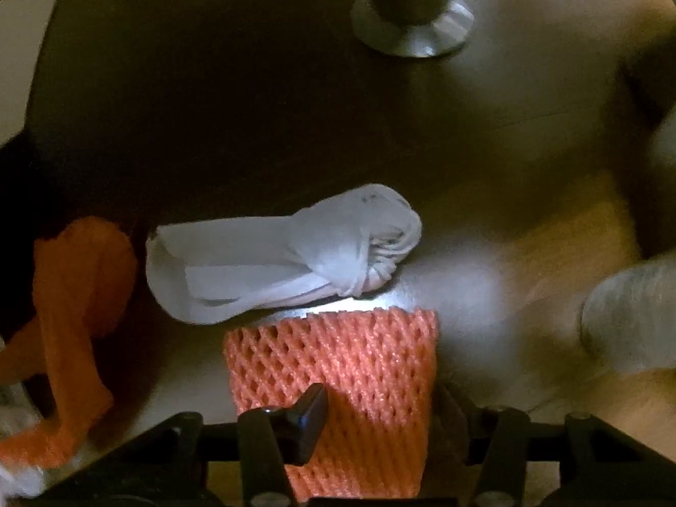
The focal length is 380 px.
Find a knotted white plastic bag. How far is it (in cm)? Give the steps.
Position in the image: (285, 258)
Edge pixels: (278, 216), (295, 306)
Apparent span = √((295 − 278)² + (306 − 216)²) = 92 px
Physical span ≈ 3.9 cm
Distance = focal length × physical span / apparent span = 380 × 3.9 / 92 = 16.1 cm
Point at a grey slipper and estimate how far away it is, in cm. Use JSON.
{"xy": [663, 314], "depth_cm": 11.6}
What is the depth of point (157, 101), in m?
0.180
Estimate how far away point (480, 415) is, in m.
0.098
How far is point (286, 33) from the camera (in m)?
0.179
